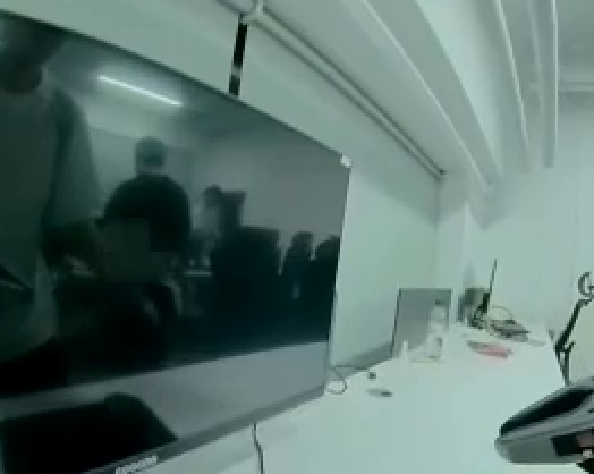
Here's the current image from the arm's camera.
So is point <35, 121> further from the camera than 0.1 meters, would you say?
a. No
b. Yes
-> b
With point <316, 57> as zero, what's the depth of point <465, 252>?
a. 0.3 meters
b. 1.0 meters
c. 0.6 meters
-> b
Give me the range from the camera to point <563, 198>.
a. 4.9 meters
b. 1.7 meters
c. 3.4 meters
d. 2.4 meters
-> d
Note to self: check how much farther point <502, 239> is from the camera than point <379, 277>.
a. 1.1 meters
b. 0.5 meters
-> a
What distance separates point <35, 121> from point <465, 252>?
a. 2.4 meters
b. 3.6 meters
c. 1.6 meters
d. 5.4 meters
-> a
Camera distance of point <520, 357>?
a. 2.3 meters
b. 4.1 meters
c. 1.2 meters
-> c
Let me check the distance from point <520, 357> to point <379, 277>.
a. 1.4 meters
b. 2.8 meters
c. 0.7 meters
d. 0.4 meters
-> c
